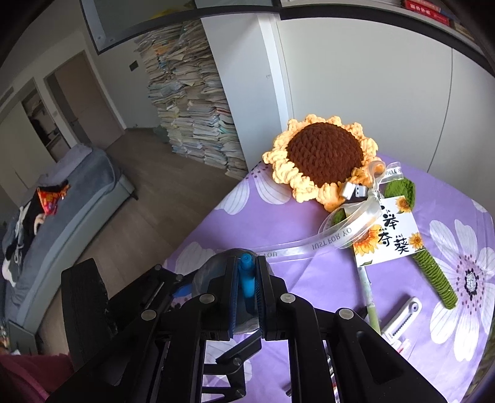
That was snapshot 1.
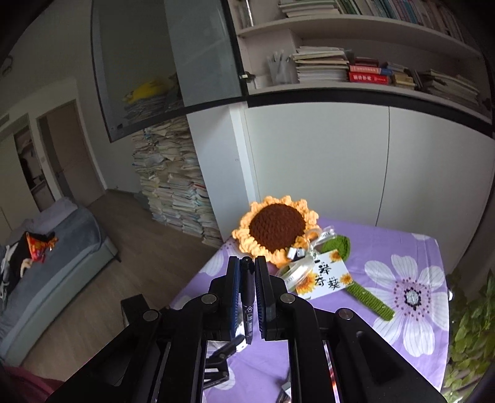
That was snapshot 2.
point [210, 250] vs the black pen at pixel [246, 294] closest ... the black pen at pixel [246, 294]
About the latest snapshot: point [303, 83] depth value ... 20.3 inches
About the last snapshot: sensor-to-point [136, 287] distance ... 41.3 inches
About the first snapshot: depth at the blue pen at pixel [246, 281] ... 4.7 inches
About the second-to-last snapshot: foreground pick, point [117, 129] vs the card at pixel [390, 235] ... the card at pixel [390, 235]
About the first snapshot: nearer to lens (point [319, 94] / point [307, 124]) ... point [307, 124]
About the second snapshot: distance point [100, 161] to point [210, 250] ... 118.4 inches
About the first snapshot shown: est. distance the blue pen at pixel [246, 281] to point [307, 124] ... 13.2 inches
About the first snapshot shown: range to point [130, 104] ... 83.9 inches
